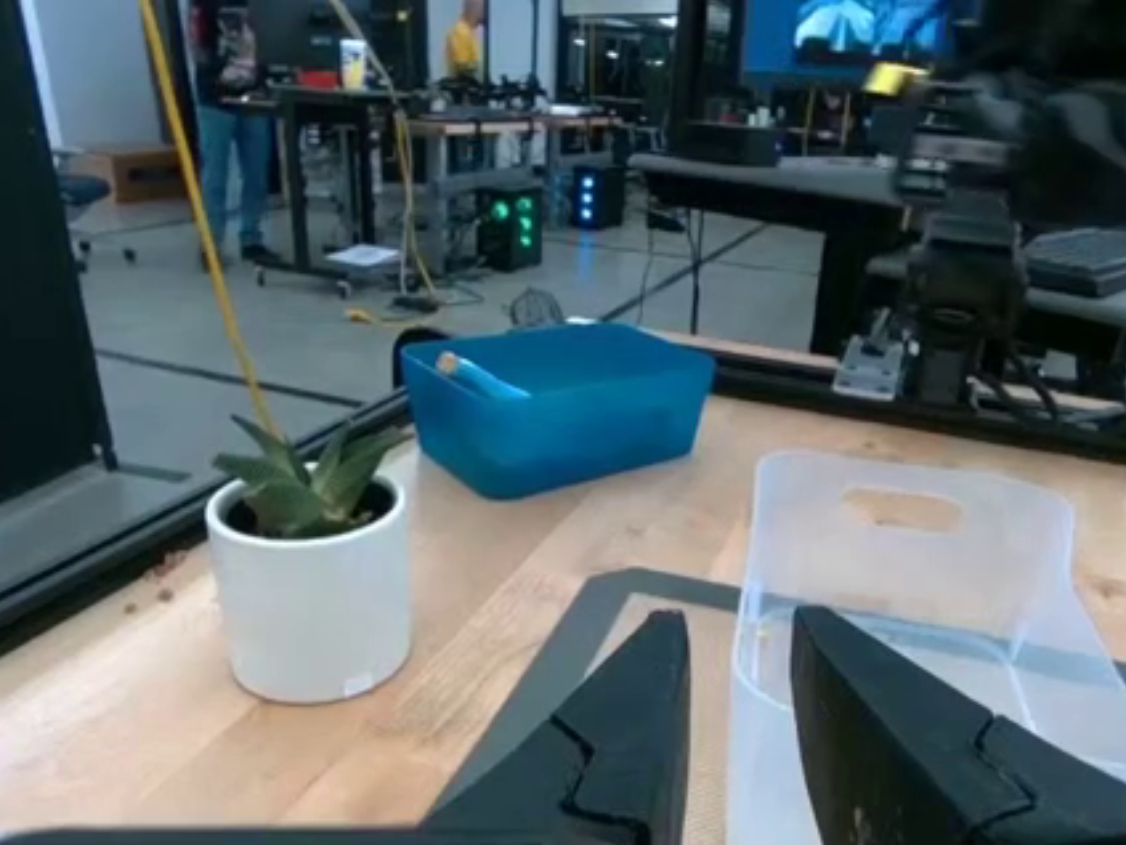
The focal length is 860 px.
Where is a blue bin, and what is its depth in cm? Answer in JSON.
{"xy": [590, 360], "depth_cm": 66.1}
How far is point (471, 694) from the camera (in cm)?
36.2
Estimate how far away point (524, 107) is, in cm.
358.0
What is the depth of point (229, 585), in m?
0.334
